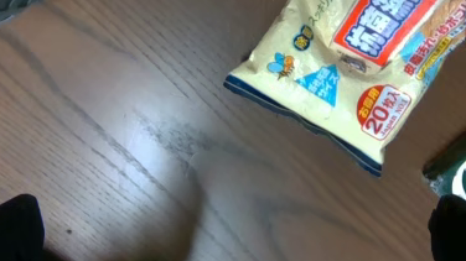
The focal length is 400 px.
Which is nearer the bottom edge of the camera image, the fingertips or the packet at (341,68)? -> the fingertips
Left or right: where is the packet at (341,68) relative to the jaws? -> right
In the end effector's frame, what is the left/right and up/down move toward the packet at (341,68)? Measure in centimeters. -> right: 7.6 centimeters and down: 4.4 centimeters
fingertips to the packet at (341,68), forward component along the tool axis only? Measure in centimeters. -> 18.2 centimeters
